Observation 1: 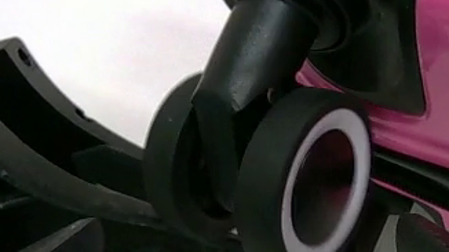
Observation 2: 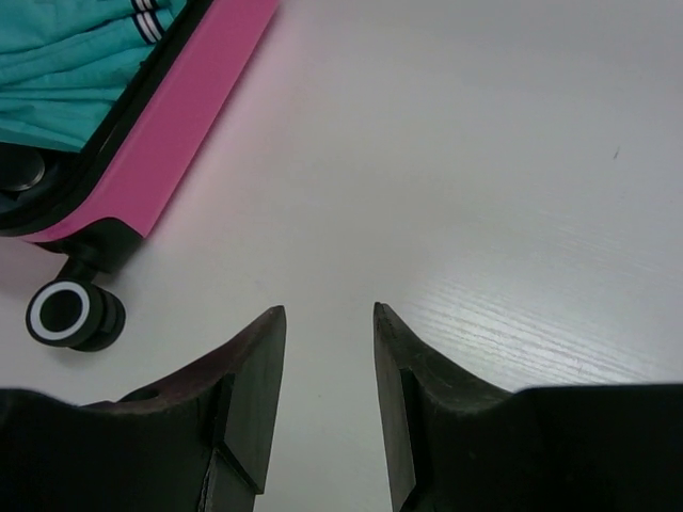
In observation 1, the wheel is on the right.
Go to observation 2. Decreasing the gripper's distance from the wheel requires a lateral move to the left.
